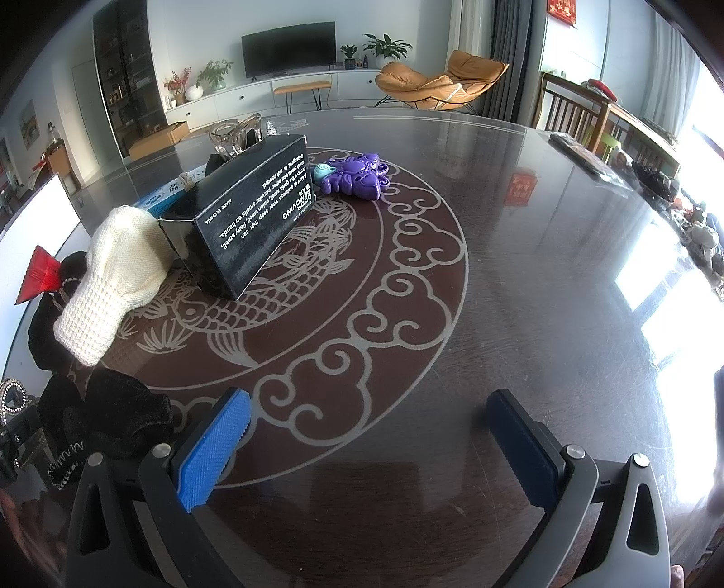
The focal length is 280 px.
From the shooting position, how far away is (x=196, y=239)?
0.109m

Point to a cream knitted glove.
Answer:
(113, 276)

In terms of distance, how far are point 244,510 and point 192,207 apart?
0.135m

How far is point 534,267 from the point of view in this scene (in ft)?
0.536

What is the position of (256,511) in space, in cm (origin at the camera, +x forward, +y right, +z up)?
(8.5, -4.4, -8.1)

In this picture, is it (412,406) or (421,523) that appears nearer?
(421,523)

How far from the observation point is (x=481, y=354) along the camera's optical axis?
5.01 inches

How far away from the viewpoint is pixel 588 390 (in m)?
0.111

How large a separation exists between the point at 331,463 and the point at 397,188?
20.4cm

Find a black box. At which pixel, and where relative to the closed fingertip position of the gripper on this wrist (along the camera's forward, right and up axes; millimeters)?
[245,217], offset (2, -65, 86)

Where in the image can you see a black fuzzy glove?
(104,416)

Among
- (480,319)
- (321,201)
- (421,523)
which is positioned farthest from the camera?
(321,201)

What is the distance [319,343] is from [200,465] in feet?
0.260

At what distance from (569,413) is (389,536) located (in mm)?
102

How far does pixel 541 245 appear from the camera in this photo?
17.8 cm

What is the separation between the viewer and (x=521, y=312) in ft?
0.465

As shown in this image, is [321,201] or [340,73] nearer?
[321,201]

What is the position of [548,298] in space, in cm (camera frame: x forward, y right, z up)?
(14.7, 11.3, 0.8)

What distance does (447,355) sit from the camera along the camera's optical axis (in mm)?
127

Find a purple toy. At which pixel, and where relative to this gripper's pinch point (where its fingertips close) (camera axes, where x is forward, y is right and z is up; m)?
[358,174], offset (0.064, -0.007, 0.140)

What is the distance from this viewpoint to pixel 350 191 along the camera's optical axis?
7.73 inches
